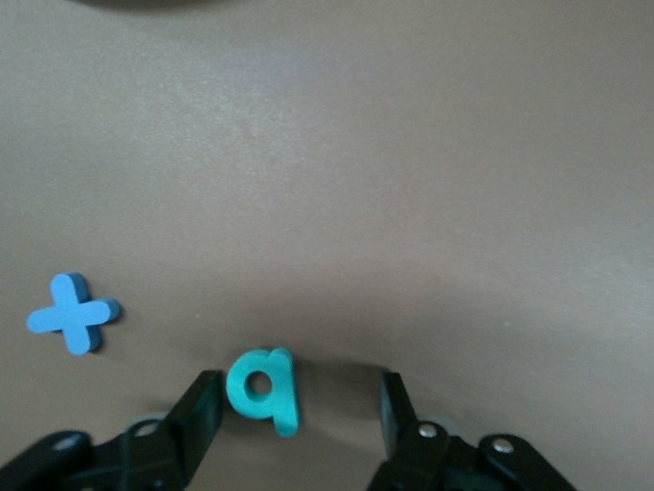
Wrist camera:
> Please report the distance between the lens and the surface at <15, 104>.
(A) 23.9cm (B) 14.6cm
(B)
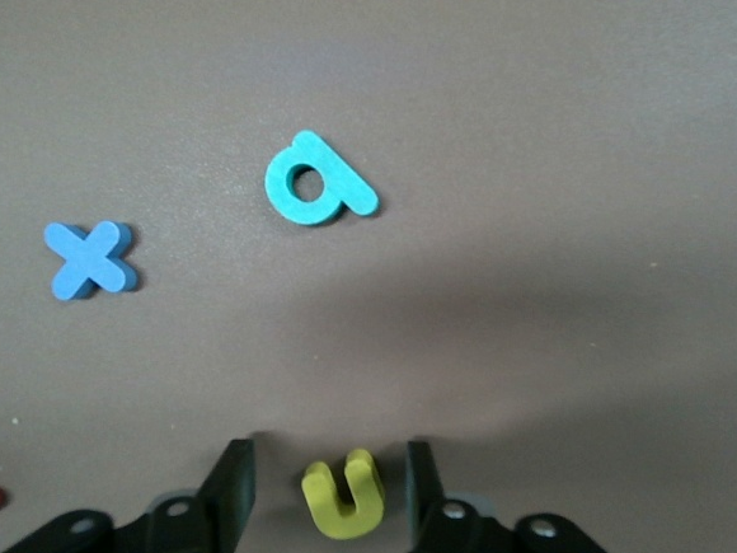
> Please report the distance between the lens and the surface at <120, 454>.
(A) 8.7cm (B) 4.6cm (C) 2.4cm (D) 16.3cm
(D)
